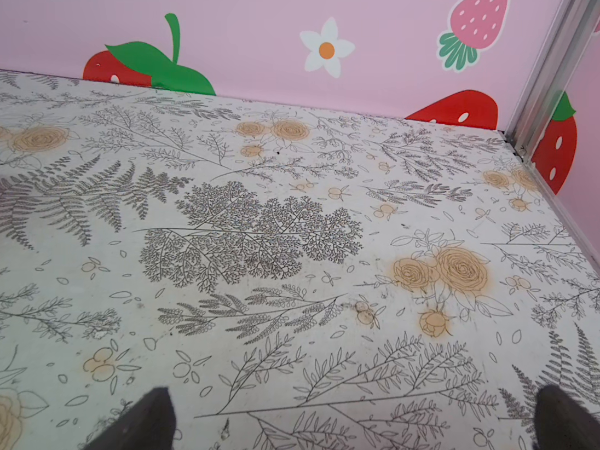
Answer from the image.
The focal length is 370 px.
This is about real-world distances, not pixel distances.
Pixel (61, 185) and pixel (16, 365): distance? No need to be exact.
Around 0.14 m.

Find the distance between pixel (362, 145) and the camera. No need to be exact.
Around 0.38 m.

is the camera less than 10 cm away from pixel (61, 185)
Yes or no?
No.

